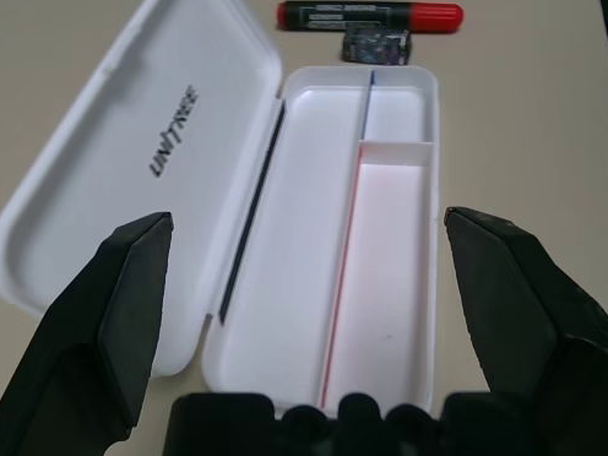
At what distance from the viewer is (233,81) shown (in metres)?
0.252

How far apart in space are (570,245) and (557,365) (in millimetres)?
160

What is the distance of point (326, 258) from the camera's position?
22.2cm

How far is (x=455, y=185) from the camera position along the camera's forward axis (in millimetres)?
244

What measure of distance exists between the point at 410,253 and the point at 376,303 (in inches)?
1.16

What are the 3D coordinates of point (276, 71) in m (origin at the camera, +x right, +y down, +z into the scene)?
(-0.016, -0.094, 0.286)

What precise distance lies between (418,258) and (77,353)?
167 millimetres

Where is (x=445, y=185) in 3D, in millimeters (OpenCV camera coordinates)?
(70, -21, 245)

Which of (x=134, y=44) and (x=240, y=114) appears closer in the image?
(x=134, y=44)

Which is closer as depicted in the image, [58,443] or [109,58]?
[58,443]

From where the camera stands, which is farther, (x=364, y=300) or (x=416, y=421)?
(x=364, y=300)

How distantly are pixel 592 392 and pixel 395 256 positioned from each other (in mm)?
145

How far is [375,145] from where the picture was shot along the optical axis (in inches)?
9.94

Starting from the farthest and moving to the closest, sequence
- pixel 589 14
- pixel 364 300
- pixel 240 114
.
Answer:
pixel 589 14, pixel 240 114, pixel 364 300

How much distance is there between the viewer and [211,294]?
0.665ft

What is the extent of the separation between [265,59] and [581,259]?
0.193 metres

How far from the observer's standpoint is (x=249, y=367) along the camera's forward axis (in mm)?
194

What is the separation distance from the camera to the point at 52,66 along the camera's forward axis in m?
0.344

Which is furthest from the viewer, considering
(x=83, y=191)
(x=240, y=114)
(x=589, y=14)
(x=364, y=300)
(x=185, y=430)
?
(x=589, y=14)

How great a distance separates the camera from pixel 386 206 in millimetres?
236

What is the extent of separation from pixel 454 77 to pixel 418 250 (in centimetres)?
13.2

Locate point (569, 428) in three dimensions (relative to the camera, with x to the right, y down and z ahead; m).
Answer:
(0.041, 0.031, 0.078)

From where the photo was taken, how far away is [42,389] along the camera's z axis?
68mm
